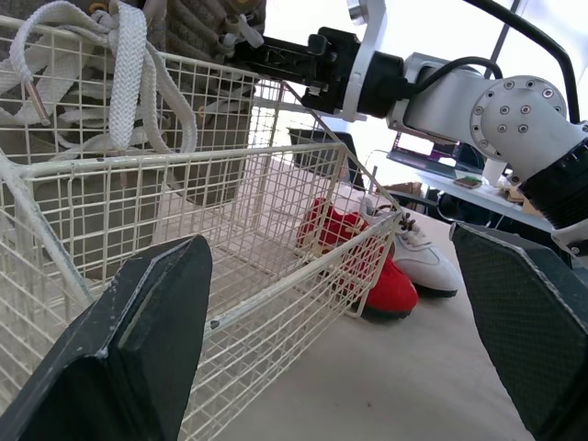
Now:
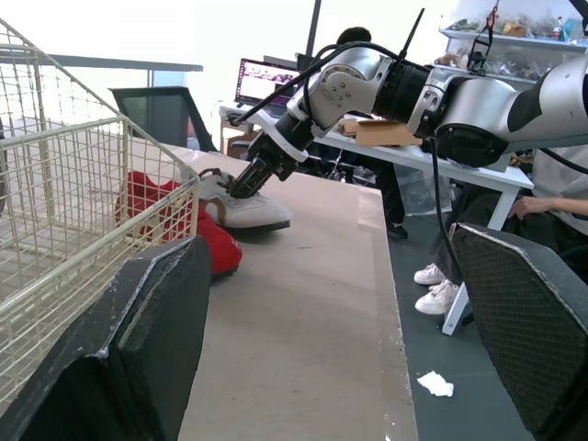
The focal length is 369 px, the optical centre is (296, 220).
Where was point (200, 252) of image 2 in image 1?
on the gripper
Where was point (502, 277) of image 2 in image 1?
on the gripper
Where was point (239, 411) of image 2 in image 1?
out of view
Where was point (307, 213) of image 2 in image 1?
hidden
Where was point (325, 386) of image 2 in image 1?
out of view
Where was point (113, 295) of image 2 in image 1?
on the gripper
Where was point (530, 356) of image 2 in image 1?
on the gripper
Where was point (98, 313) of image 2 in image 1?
on the gripper
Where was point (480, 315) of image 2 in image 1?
on the gripper
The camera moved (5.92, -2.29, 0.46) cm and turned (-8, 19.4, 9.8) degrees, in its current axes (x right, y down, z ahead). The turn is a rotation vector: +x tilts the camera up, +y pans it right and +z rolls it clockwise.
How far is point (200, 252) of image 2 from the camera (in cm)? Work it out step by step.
In image 1: it moves with the camera, so can't triangulate
Depth ~ 9.1 cm
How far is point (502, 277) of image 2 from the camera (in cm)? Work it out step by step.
In image 1: it moves with the camera, so can't triangulate
Depth ~ 7.8 cm
